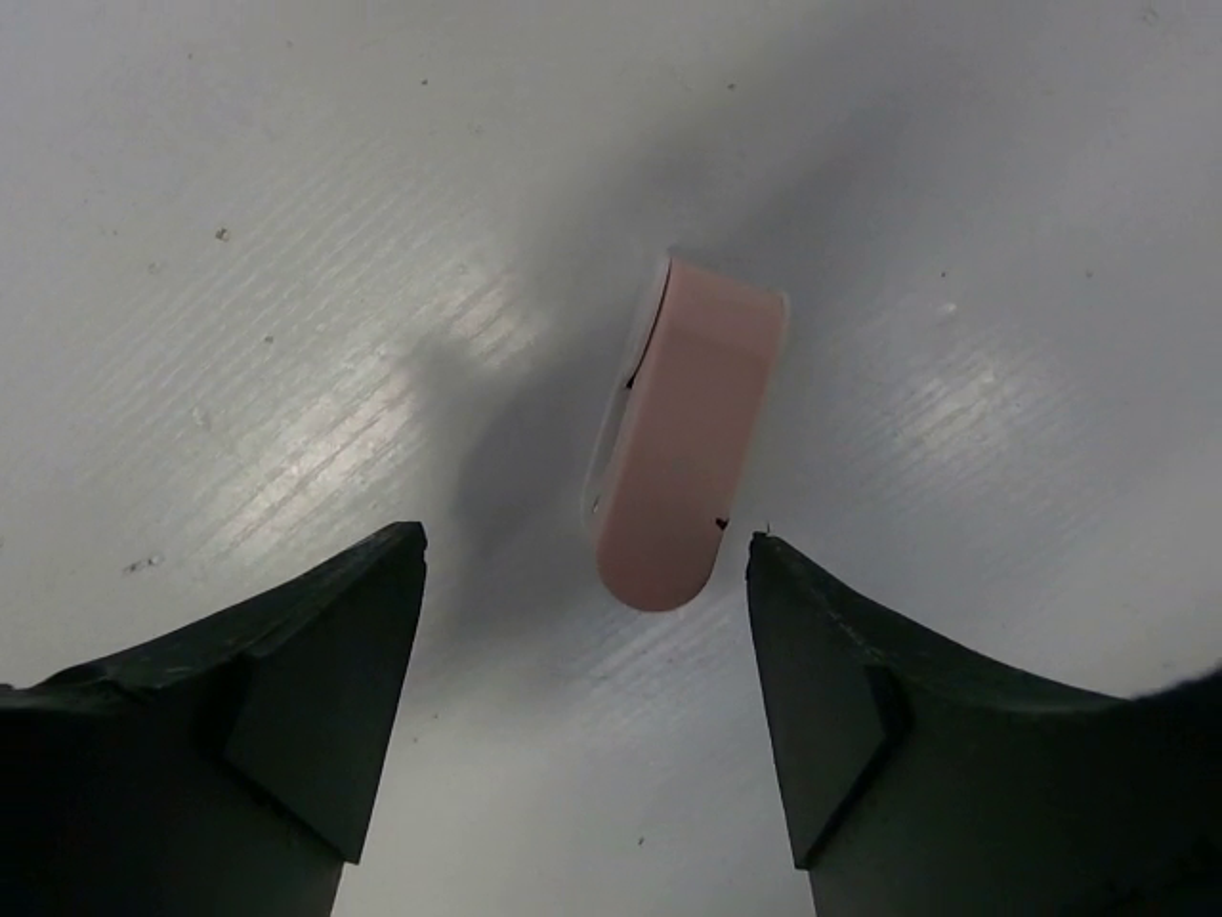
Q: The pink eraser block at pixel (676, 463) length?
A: The length of the pink eraser block at pixel (676, 463) is about 62mm.
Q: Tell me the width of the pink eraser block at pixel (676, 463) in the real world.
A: For the pink eraser block at pixel (676, 463), the width is 23mm.
